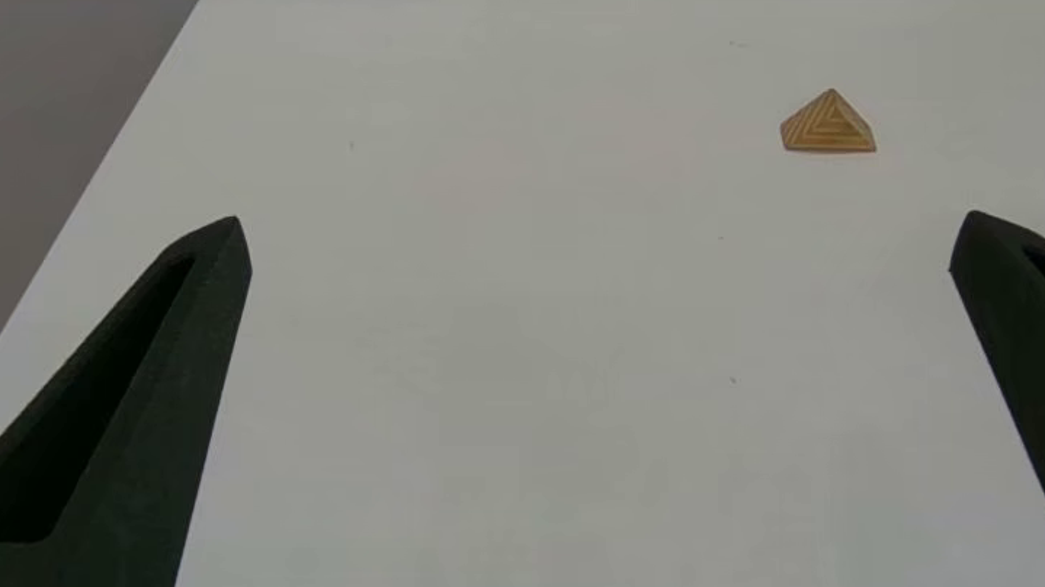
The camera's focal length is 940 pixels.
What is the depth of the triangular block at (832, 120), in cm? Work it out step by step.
Real size ≈ 4.1 cm
Edge pixels: (785, 120), (864, 120)
Size in the image = 864 - 785 = 79 px
Distance from the camera = focal length · real size / size in the image = 940 · 4.1 / 79 = 48.8 cm
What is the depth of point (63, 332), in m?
0.412
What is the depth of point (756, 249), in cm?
43.9
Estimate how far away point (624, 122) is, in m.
0.524
